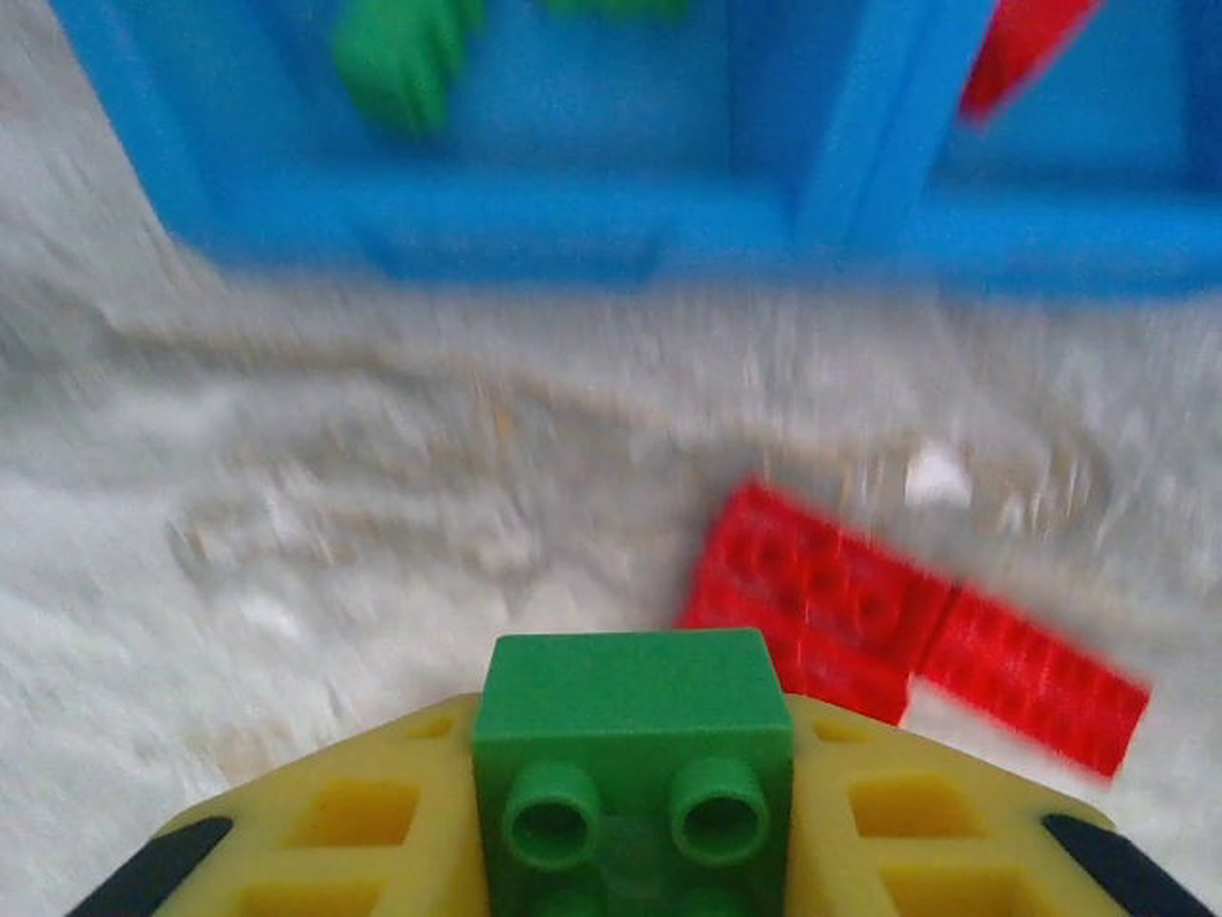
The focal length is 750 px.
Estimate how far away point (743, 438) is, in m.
0.23
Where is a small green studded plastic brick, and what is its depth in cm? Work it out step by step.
Pixel: (634, 753)
Opposite edges: (476, 773), (791, 773)
Size in pixels = 791 - 476 = 315 px
Physical size: about 3.0 cm
Distance from the camera = focal length * physical size / size in pixels = 750 * 3.0 / 315 = 7.1 cm
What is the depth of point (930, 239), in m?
0.18
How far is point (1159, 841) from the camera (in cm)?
22.7
